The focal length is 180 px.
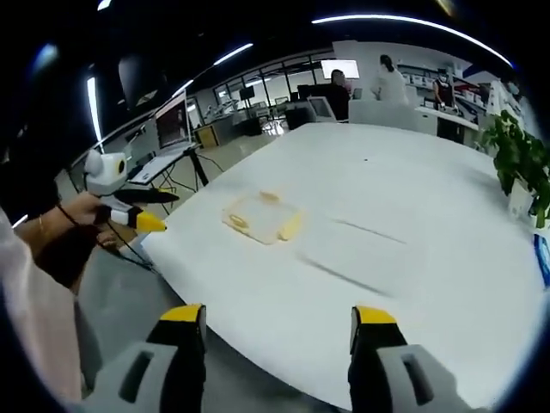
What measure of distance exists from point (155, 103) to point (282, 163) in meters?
5.92

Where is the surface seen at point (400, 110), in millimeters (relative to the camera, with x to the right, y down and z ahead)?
(749, -665, 743)

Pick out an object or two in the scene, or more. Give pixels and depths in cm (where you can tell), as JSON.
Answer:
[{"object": "clear lid", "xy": [352, 244]}, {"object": "container", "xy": [262, 219], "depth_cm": 39.2}, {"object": "table", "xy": [412, 197], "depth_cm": 33.0}]

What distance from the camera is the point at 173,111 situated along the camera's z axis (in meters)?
0.57

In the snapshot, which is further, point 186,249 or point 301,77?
point 301,77

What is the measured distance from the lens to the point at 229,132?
14.077 ft

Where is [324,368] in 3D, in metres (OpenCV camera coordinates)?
(0.056, 0.172, 0.153)

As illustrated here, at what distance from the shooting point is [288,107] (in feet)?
11.82

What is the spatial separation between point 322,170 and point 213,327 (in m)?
0.47

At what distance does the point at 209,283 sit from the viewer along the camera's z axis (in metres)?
0.29

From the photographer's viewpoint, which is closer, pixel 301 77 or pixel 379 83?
pixel 379 83

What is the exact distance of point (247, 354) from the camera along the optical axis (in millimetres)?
187

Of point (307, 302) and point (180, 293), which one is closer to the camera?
point (307, 302)

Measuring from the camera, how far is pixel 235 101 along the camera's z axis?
13.689ft

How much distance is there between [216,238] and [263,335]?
236 millimetres

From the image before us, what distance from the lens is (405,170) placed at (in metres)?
0.42

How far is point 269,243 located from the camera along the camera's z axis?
1.096 feet

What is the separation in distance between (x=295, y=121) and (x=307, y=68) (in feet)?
6.96
